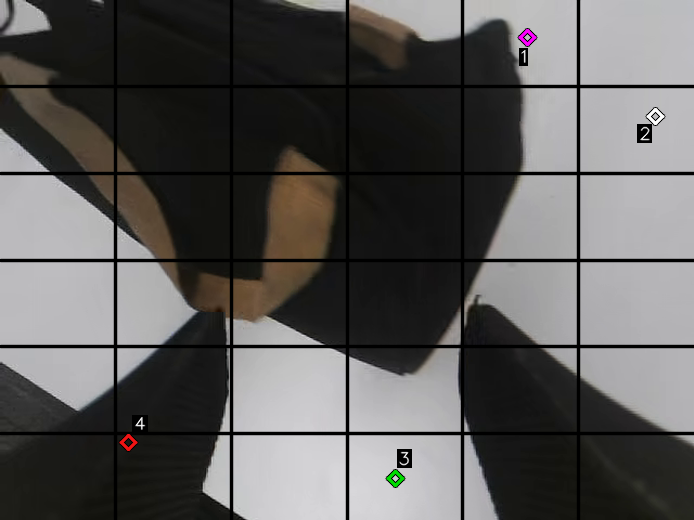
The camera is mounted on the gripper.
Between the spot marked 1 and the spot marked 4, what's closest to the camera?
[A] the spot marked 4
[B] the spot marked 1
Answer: [A] the spot marked 4
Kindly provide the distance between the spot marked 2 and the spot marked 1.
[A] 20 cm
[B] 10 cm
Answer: [B] 10 cm
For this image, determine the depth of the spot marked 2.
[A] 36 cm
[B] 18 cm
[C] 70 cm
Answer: [A] 36 cm
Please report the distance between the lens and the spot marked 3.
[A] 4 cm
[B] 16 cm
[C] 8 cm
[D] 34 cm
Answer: [D] 34 cm
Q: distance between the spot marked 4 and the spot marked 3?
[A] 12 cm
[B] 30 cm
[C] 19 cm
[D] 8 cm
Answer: [B] 30 cm
